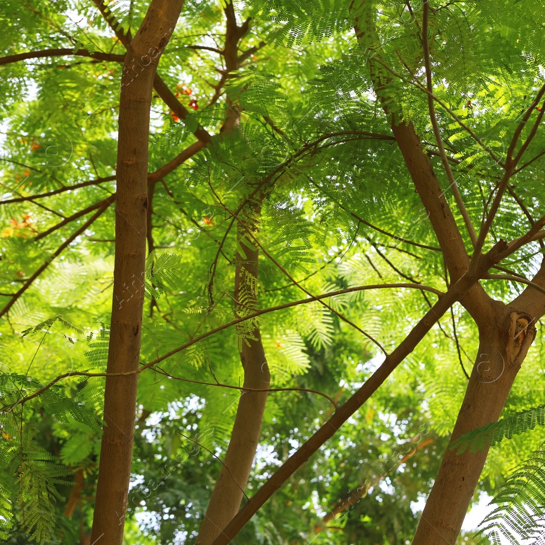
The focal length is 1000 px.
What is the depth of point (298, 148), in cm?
366.6
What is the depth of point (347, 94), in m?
3.570
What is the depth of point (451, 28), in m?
3.081
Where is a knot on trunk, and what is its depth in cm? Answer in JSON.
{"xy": [517, 333], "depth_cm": 357.5}
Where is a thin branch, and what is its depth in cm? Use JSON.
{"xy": [245, 388], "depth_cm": 312.8}
